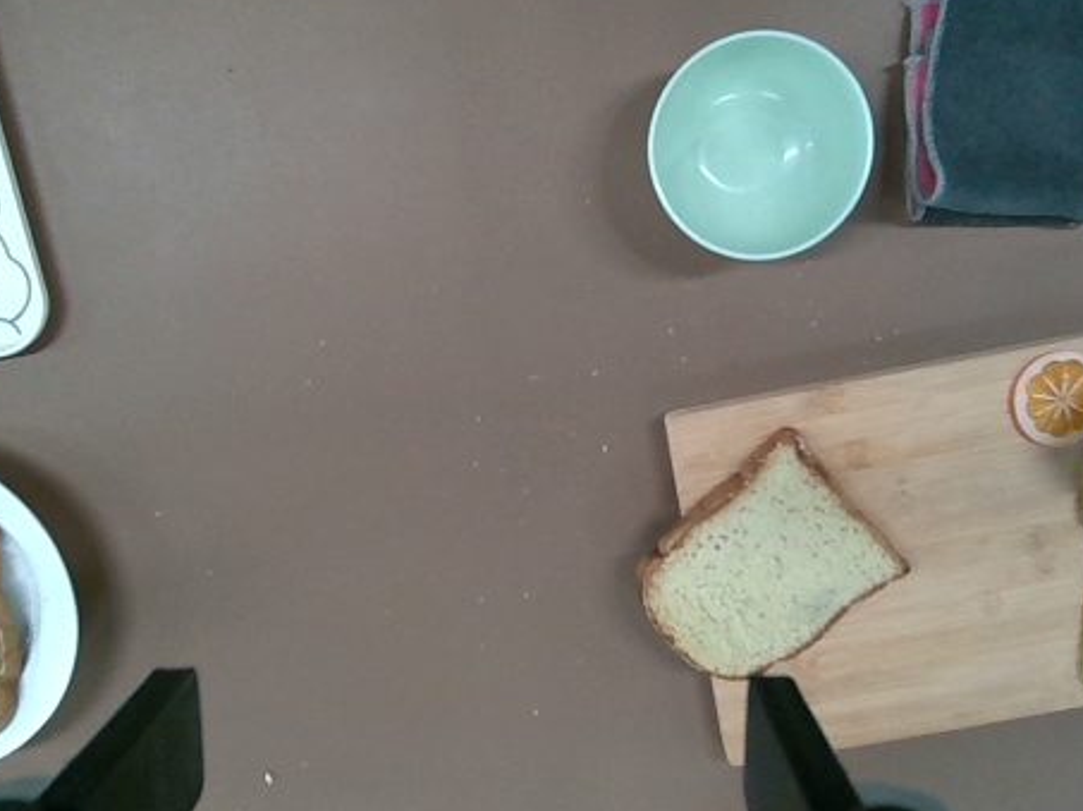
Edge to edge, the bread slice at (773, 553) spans 13.9 cm.
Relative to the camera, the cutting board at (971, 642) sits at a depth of 58.1 cm.
